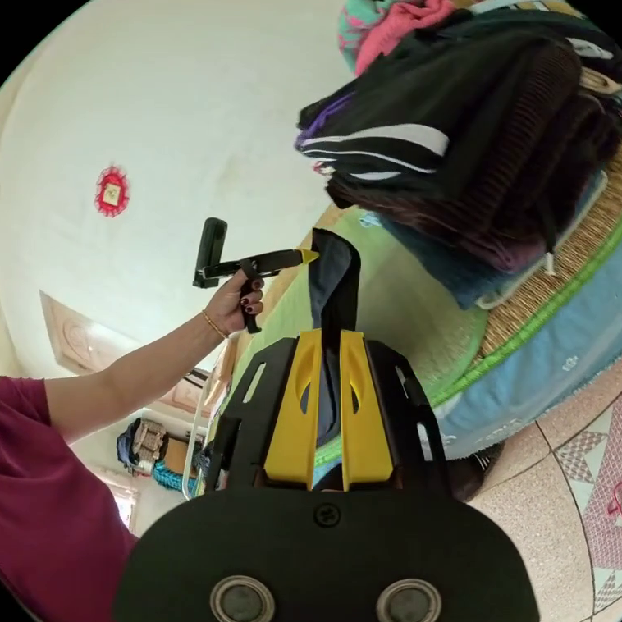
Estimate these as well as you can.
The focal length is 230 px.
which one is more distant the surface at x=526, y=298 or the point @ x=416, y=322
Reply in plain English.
The point @ x=416, y=322, it's more distant.

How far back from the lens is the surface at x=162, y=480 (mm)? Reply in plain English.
The surface at x=162, y=480 sits about 2742 mm away.

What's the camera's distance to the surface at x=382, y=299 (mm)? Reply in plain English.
Around 540 mm.

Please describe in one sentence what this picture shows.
A black and yellow gripper is positioned at a piece of dark fabric beside a stack of folded clothes, while a person in a maroon top holds another handheld gripper to the same fabric.

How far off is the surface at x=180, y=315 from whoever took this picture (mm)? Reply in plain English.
Roughly 1760 mm.

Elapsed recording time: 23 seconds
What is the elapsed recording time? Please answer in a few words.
23 seconds

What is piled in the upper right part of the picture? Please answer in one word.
Clothes

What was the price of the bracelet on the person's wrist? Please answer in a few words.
The photo cannot show that.

